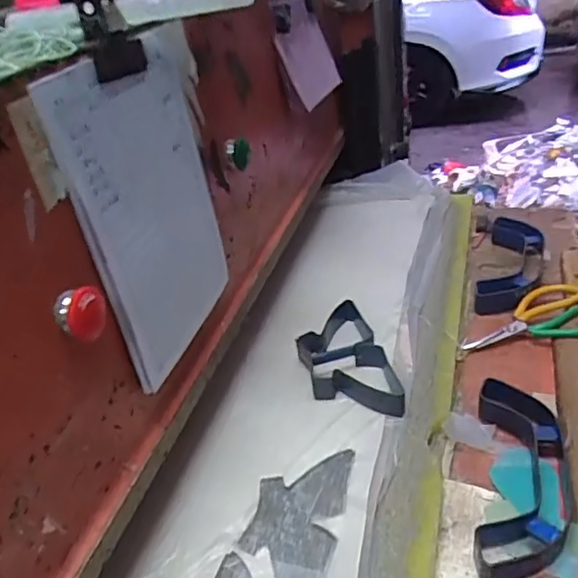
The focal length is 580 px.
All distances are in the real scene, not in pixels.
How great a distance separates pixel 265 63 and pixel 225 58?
0.108m

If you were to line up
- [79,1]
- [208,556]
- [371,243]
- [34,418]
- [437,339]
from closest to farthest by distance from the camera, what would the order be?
1. [34,418]
2. [79,1]
3. [208,556]
4. [437,339]
5. [371,243]

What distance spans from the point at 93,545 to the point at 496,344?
0.538 m

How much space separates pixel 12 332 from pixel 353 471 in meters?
0.364

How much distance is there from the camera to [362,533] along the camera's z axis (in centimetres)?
51.3

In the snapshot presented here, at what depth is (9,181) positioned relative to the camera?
1.190 ft

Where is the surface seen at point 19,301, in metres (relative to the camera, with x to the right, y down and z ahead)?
(-0.174, 0.008, 0.372)

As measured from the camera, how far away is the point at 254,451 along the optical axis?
623 millimetres

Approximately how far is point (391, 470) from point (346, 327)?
258mm

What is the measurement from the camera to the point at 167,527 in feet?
1.820

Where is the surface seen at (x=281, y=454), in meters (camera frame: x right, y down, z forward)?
(-0.009, 0.179, 0.625)

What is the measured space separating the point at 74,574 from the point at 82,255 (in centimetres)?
23.6

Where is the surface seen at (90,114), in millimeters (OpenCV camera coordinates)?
(-147, -129, 427)

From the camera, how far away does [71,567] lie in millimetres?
427

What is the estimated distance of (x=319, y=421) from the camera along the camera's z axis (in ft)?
2.168

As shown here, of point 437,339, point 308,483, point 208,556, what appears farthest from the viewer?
point 437,339

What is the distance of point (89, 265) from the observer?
0.434 m

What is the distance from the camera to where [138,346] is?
0.488 meters

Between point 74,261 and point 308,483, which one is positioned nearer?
point 74,261

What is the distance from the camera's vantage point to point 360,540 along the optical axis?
19.96 inches

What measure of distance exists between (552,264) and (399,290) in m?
0.269

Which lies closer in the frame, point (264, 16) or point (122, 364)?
point (122, 364)
